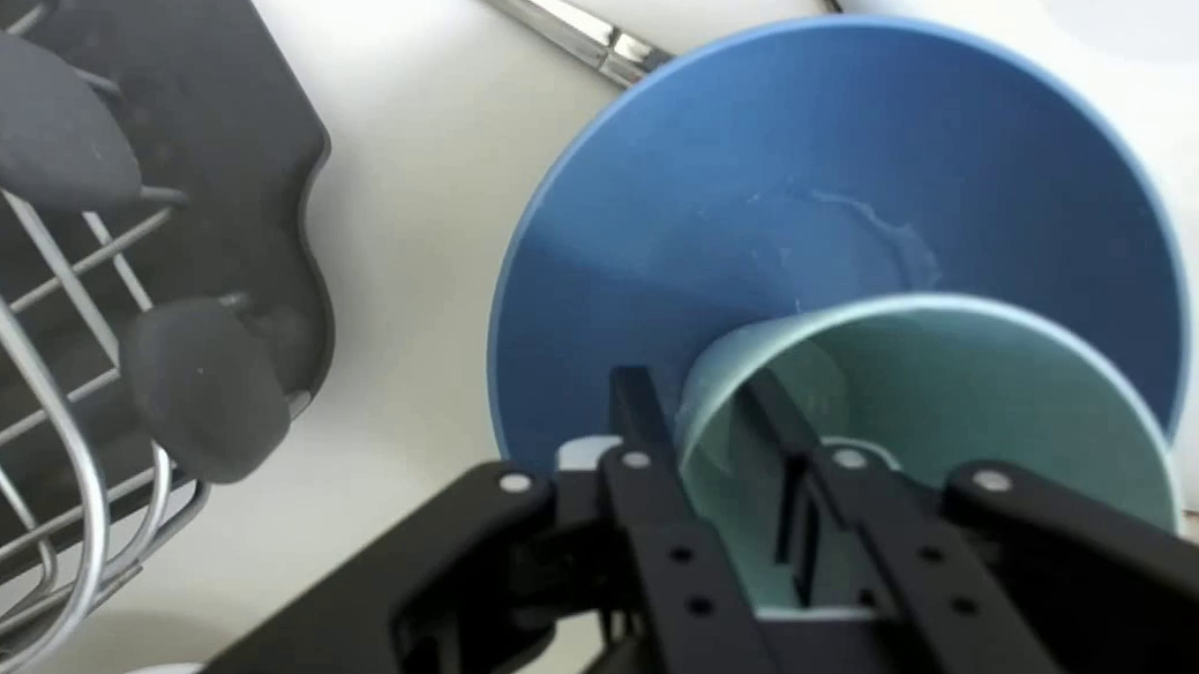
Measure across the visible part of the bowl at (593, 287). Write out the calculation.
Real size ≈ 15.3 cm
Edges: (509, 249), (1161, 218)
Size in pixels = √((1161 - 509)² + (249 - 218)²) = 653 px
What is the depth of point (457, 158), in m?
0.274
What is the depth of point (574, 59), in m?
0.265
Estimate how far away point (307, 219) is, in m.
0.282
